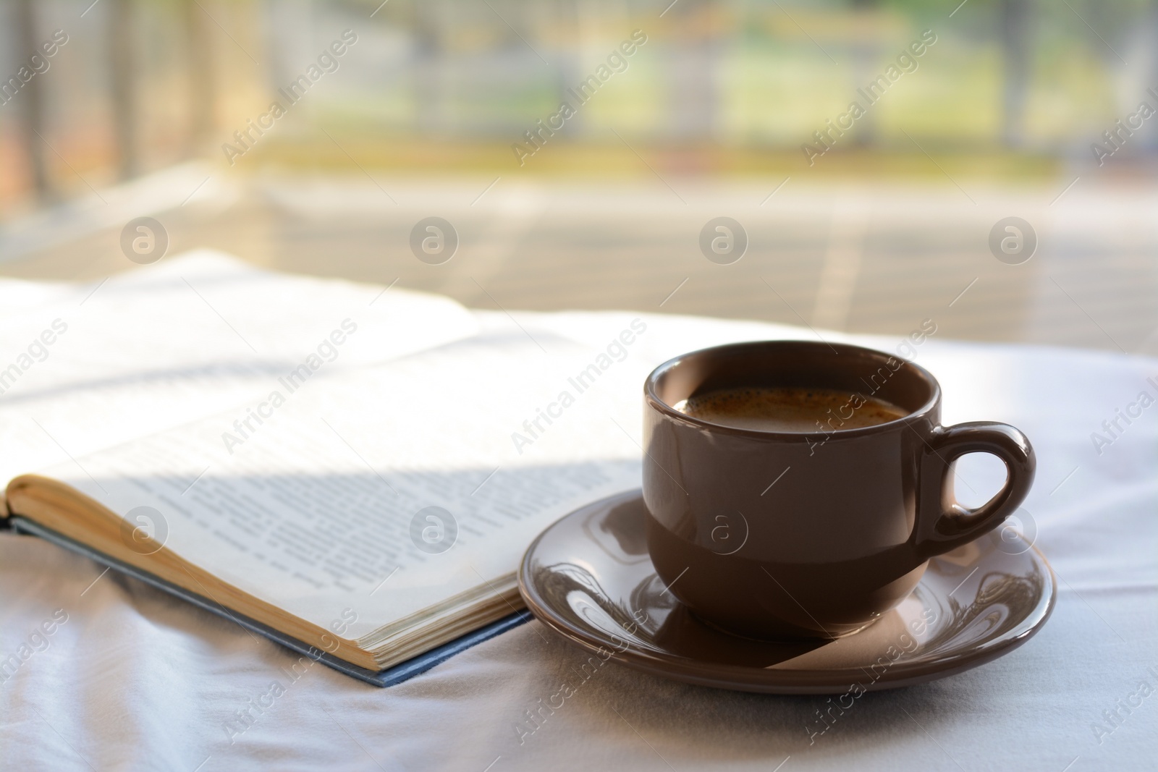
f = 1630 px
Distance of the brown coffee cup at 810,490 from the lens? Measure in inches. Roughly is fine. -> Its depth is about 17 in.
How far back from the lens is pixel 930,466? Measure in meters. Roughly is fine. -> Looks like 0.44 m.
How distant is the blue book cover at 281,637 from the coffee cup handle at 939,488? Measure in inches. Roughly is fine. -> roughly 7 in
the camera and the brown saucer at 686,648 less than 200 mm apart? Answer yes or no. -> No
